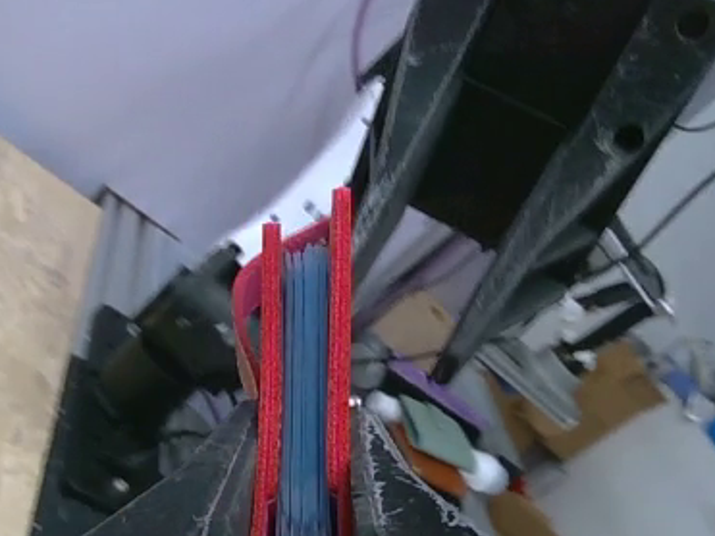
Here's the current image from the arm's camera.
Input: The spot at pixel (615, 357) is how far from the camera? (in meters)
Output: 2.93
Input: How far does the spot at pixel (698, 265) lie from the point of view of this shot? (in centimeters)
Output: 280
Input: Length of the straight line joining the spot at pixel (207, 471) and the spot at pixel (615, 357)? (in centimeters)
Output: 302
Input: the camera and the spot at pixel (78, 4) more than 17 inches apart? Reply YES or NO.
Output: YES.
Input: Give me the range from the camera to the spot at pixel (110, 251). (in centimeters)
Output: 71
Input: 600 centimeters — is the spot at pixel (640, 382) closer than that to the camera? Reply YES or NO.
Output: YES.
